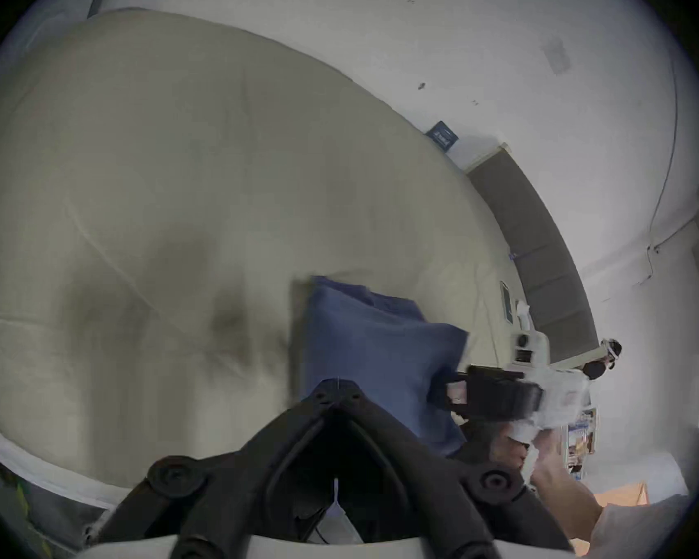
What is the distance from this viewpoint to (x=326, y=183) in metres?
0.28

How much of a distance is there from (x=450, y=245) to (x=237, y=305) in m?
0.45

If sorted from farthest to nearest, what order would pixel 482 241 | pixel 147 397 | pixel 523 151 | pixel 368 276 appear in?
pixel 523 151, pixel 482 241, pixel 368 276, pixel 147 397

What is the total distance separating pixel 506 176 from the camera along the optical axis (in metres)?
0.99

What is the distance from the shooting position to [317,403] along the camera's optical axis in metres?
0.08

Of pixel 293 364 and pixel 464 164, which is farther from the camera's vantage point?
pixel 464 164

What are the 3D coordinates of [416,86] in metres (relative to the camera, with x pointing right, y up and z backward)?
(0.318, 0.885, -0.805)

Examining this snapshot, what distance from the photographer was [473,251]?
58.4 cm

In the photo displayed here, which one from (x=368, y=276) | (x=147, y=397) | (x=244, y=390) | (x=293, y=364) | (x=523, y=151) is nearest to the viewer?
(x=147, y=397)

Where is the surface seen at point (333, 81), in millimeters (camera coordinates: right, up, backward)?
(-41, 622, -556)

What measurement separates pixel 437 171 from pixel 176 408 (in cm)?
86.7

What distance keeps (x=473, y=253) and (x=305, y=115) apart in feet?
1.70

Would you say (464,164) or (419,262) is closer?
(419,262)

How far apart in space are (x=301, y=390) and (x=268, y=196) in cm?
17.9

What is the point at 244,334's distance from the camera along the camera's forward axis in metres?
0.15

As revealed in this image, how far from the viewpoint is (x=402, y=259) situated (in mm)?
318

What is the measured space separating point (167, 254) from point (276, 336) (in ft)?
0.33

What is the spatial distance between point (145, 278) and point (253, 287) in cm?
8.2

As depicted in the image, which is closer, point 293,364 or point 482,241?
point 293,364

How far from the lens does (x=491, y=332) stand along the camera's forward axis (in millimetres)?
480

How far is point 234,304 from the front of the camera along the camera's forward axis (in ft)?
0.50

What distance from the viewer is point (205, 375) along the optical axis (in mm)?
123

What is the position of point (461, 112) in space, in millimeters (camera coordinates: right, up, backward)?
(586, 863, -913)
